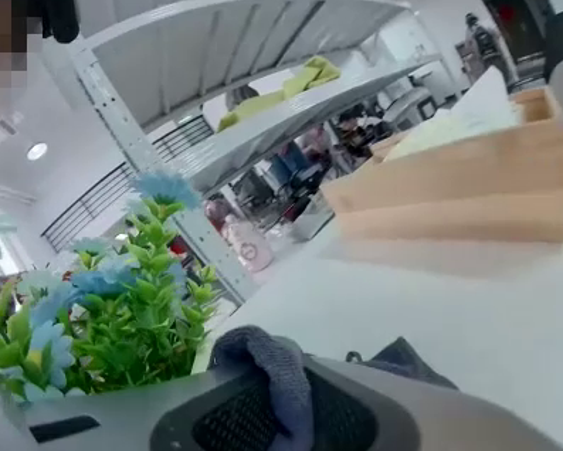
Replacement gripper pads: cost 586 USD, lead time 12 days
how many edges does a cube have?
A cube has 12 edges.

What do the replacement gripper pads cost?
The replacement gripper pads cost 586 USD.

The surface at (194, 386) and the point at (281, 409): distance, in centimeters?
3.7cm.

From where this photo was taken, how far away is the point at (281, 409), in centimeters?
6.9cm.

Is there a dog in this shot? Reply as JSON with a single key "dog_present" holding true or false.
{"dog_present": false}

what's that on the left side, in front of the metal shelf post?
It's a plant, likely artificial, with green leaves and light blue flowers.

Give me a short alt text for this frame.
Tilted view of a cluttered workshop shelf

